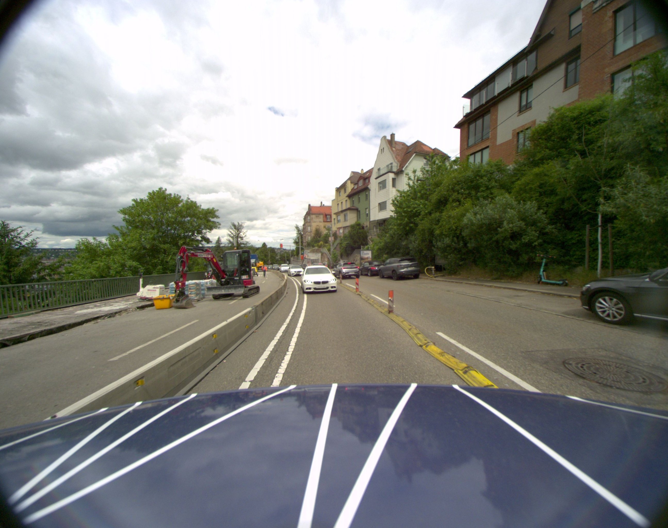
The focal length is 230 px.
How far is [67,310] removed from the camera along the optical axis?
949cm

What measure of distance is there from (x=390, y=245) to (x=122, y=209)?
24618 mm

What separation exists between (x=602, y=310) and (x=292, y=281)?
19522 mm

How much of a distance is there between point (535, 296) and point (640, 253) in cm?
267

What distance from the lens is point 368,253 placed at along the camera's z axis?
26.6 metres

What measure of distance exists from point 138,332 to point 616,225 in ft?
47.4

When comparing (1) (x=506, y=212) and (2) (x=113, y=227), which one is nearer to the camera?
(1) (x=506, y=212)

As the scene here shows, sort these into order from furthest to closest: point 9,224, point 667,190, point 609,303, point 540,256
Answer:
point 9,224
point 540,256
point 667,190
point 609,303

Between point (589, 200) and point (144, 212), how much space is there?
28730 mm

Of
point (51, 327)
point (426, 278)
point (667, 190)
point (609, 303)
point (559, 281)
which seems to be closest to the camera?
point (609, 303)

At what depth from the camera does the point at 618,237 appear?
802 cm

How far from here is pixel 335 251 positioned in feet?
147

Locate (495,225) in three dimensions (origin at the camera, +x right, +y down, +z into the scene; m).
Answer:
(7.39, -1.89, 10.78)

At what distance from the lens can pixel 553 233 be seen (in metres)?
9.43

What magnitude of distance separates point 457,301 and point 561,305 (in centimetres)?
280

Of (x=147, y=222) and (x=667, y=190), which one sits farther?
(x=147, y=222)

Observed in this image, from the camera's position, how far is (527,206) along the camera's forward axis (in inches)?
415

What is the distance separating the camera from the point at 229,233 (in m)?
78.7

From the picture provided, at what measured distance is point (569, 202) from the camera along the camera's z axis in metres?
9.79

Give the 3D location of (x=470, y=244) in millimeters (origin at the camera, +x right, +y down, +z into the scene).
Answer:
(7569, -1250, 13099)

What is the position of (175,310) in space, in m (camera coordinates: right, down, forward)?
(-6.23, 1.71, 9.17)

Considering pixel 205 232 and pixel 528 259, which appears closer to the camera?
pixel 528 259

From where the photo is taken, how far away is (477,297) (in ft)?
29.6
